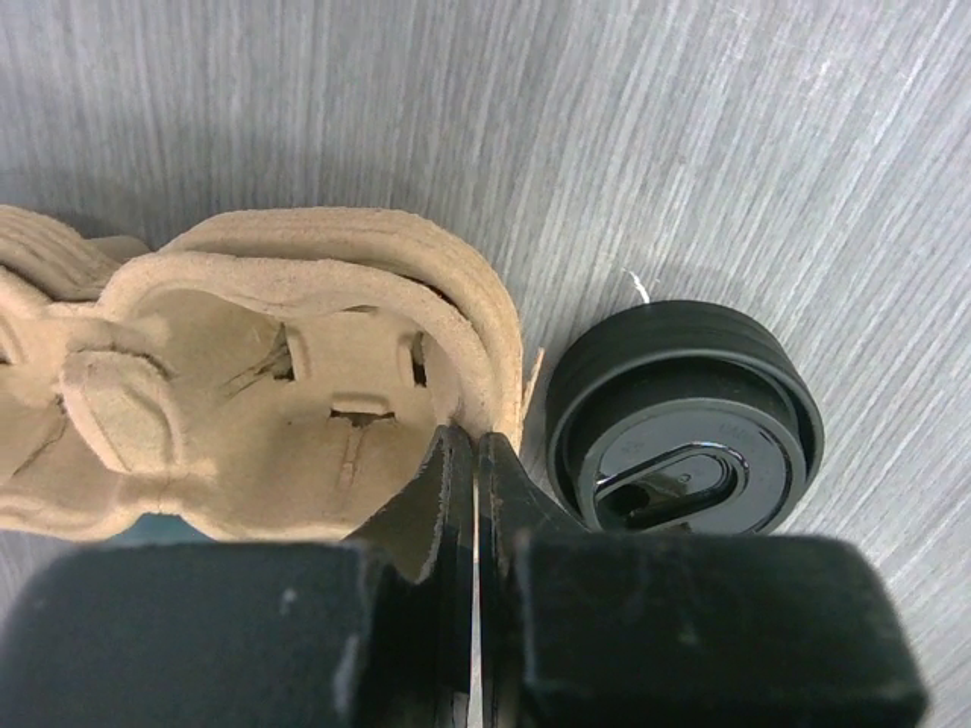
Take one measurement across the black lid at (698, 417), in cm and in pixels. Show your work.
True span: about 8.4 cm
Edge pixels: (546, 417), (820, 417)
Span in the image = 820 - 546 = 274 px
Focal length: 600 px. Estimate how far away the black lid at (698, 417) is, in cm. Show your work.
Distance = focal length * true span / span in the image = 600 * 8.4 / 274 = 18.4 cm
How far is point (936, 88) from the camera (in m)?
0.159
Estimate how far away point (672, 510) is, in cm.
19.6
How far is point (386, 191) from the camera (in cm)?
18.9
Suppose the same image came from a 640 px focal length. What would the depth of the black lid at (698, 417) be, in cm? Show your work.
Distance = focal length * true span / span in the image = 640 * 8.4 / 274 = 19.6 cm
